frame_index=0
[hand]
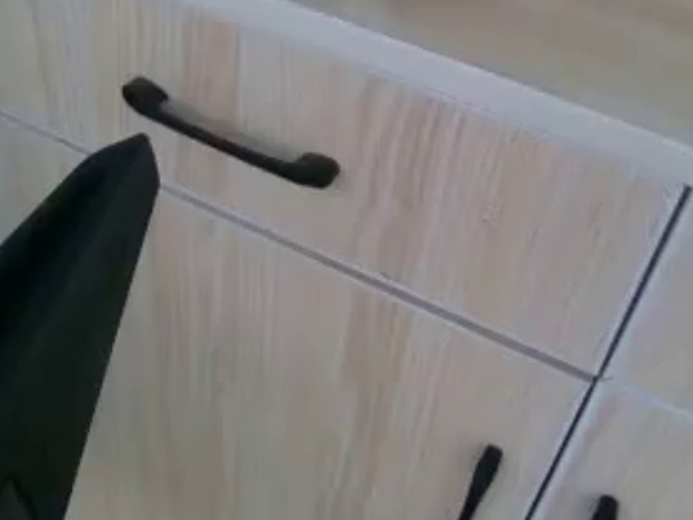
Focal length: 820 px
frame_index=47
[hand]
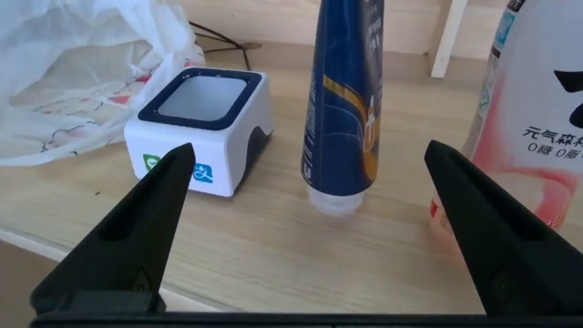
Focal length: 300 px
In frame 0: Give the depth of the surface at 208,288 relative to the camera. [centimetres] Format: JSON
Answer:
{"answer_cm": 54.0}
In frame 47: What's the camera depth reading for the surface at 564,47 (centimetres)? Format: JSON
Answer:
{"answer_cm": 11.2}
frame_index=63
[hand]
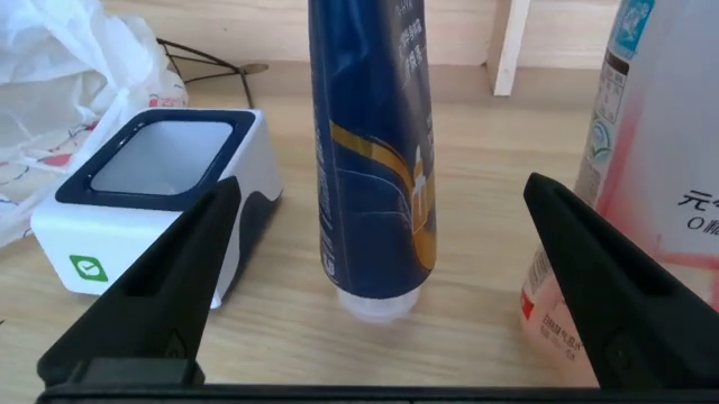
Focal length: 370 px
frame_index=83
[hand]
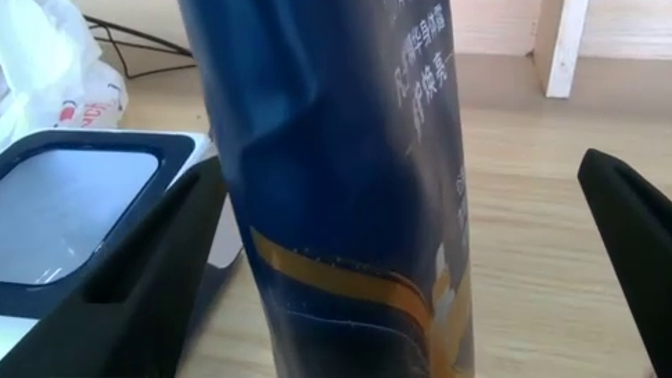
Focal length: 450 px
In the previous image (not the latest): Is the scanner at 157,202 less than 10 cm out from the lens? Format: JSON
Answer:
{"answer": false}
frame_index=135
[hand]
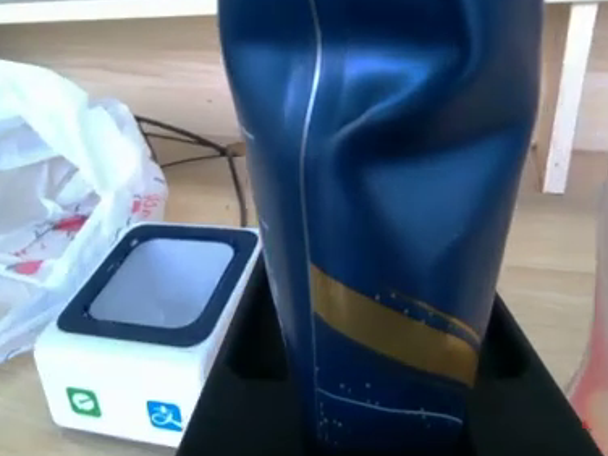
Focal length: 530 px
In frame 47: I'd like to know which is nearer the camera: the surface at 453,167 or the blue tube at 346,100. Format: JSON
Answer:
{"answer": "surface at 453,167"}
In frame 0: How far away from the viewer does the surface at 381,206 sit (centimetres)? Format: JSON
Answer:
{"answer_cm": 41.6}
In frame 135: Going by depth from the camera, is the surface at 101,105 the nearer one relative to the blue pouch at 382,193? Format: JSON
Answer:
{"answer": false}
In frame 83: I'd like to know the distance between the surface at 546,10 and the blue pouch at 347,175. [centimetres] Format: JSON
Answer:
{"answer_cm": 37.7}
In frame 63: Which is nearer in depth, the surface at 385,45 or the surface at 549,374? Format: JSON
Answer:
{"answer": "surface at 385,45"}
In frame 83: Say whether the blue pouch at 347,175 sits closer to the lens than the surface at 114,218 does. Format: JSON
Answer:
{"answer": true}
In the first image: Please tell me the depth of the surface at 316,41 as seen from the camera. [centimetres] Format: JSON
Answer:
{"answer_cm": 37.1}
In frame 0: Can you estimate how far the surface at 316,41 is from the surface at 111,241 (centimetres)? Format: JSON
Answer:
{"answer_cm": 28.3}
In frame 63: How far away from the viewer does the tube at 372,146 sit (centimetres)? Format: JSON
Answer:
{"answer_cm": 11.4}
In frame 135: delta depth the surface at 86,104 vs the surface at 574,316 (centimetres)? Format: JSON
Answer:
{"answer_cm": 14.1}
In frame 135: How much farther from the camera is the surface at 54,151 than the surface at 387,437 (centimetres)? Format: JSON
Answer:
{"answer_cm": 47.1}
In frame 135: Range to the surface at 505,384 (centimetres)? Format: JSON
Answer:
{"answer_cm": 7.7}
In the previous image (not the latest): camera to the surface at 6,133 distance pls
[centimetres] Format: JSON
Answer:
{"answer_cm": 27.7}
